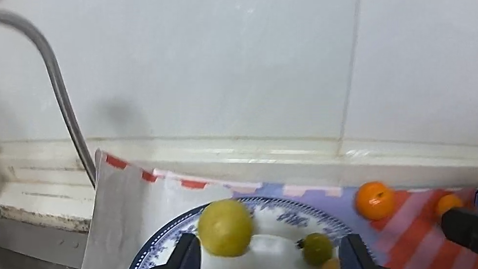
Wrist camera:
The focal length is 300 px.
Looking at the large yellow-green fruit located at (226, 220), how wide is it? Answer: 4.7 centimetres, roughly.
